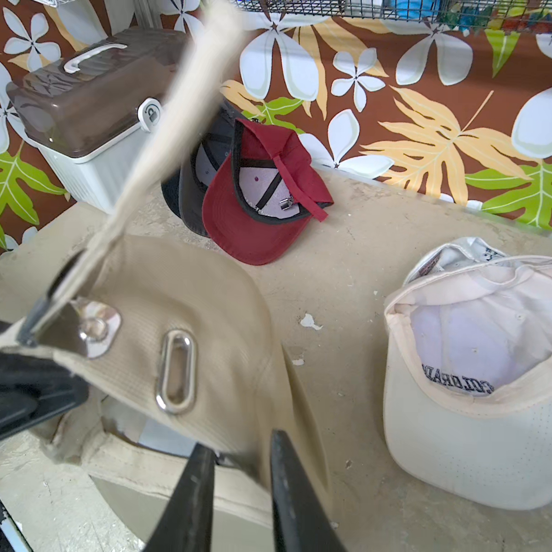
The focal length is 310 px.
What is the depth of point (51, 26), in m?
0.573
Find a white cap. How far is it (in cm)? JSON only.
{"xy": [494, 323], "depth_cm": 38.6}
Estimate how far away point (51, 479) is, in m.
0.363
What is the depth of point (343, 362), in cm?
40.5
